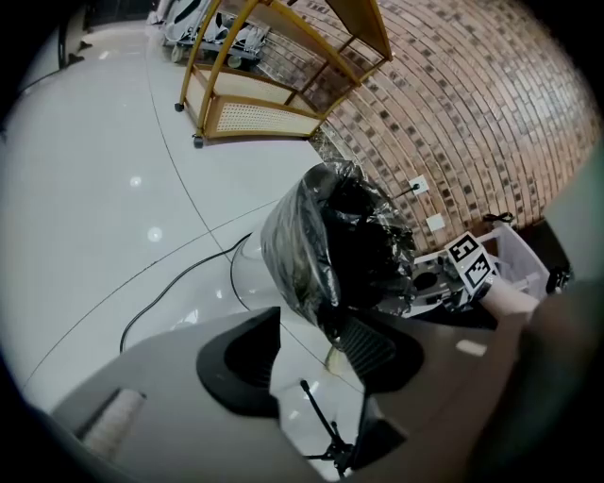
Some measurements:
Pixel 250,133 is how far from the camera?

~0.457 m

Does pixel 251,202 lie farther from the camera than the round white wastebasket at 246,269? If something is missing from the image, reply "null".

yes

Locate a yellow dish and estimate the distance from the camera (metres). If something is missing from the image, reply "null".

null

